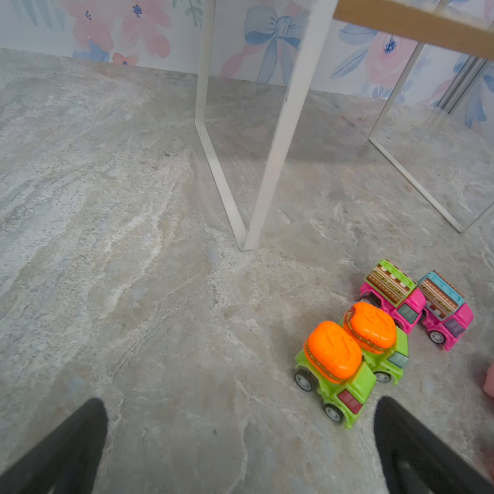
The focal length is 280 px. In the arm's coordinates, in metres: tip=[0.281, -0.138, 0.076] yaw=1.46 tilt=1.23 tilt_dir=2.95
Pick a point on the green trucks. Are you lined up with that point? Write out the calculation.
Green trucks: at (353, 355)
Going straight down, the gripper lands at: (211, 454)
Gap right in the picture ≈ 0.073 m
Gap up in the picture ≈ 0.039 m
Picture right, in the arm's axes = (cos(yaw), sin(yaw)) = (cos(1.46), sin(1.46)) = (0.111, 0.994)
Picture up, in the arm's axes = (-sin(yaw), cos(yaw)) = (-0.994, 0.111)
Move = gap right × picture right + gap up × picture up = 0.073 × (0.111, 0.994) + 0.039 × (-0.994, 0.111) = (-0.031, 0.077) m
New position = tip + move = (0.281, -0.138) + (-0.031, 0.077) = (0.250, -0.061) m
Length of the move = √((-0.031)² + 0.077²) = 0.083 m
Lined up (within 0.02 m)? 0.083 ≥ 0.02, so no
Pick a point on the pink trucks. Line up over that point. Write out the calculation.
Pink trucks: at (416, 303)
Going straight down, the gripper lands at: (211, 454)
Gap right in the picture ≈ 0.141 m
Gap up in the picture ≈ 0.084 m
Picture right, in the arm's axes = (cos(yaw), sin(yaw)) = (cos(1.46), sin(1.46)) = (0.111, 0.994)
Picture up, in the arm's axes = (-sin(yaw), cos(yaw)) = (-0.994, 0.111)
Move = gap right × picture right + gap up × picture up = 0.141 × (0.111, 0.994) + 0.084 × (-0.994, 0.111) = (-0.068, 0.149) m
New position = tip + move = (0.281, -0.138) + (-0.068, 0.149) = (0.213, 0.011) m
Length of the move = √((-0.068)² + 0.149²) = 0.164 m
Lined up to begin with (within 0.02 m)? 0.164 ≥ 0.02, so no
